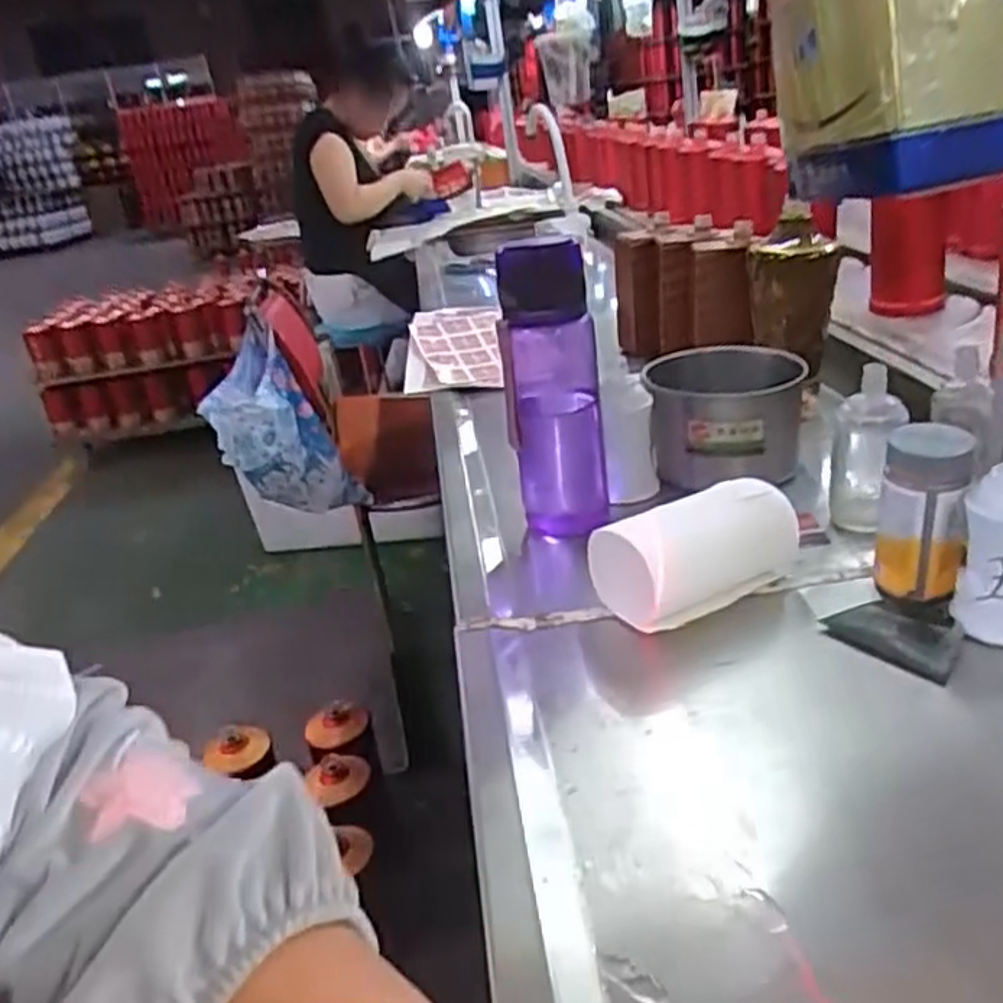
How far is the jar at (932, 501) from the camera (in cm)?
58.5
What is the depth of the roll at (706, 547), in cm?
62.0
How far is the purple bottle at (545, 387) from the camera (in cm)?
71.5
